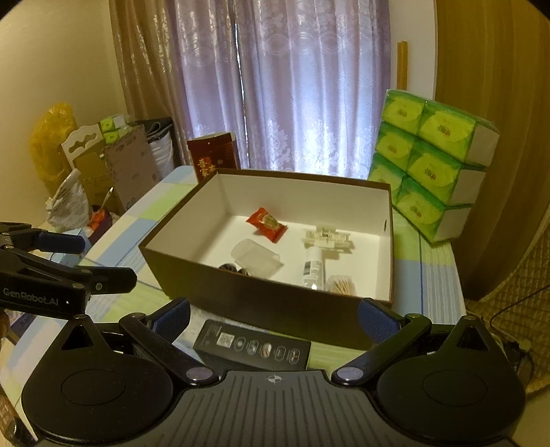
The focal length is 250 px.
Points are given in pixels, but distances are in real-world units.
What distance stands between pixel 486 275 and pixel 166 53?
2.027 m

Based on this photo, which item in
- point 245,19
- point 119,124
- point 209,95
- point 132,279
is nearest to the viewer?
point 132,279

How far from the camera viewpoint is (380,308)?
0.361 feet

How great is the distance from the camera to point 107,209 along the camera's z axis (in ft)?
3.790

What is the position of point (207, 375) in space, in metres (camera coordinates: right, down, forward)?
(-0.017, 0.034, 0.056)

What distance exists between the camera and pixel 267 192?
1.635ft

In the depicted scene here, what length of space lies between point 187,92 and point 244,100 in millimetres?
403

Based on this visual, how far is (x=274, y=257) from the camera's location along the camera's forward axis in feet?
1.404

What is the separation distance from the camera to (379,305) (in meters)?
0.115

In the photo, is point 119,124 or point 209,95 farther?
point 209,95

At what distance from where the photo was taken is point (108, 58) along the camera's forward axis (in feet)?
4.304

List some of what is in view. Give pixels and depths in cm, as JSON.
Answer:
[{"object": "brown box", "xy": [268, 292], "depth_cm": 28.2}]

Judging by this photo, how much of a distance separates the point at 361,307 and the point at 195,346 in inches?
8.12

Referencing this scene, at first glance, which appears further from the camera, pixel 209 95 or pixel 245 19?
pixel 209 95

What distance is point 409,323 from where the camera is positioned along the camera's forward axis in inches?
3.21

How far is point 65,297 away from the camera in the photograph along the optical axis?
0.331 ft

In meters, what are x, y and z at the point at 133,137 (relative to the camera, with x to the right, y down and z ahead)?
(-0.777, -0.556, 1.189)

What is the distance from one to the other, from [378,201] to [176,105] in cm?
153.5
